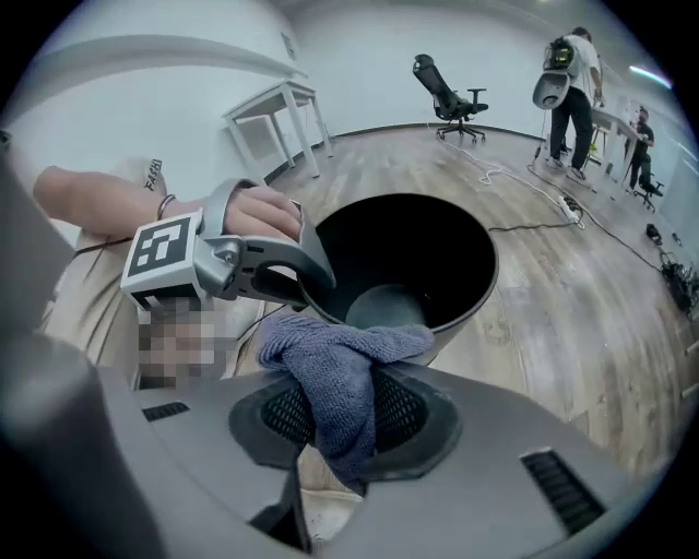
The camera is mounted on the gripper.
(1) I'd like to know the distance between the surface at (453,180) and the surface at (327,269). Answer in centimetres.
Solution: 98.9
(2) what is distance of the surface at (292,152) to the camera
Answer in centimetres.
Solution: 191.5
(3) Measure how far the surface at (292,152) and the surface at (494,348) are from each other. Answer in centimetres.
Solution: 273.3
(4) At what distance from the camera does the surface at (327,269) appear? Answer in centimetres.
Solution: 17.1
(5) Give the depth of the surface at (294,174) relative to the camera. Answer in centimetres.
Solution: 153.6
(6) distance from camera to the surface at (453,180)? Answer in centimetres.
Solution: 74.4
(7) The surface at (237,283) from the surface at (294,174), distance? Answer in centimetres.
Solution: 181.8
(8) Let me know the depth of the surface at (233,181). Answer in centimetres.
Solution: 13.0
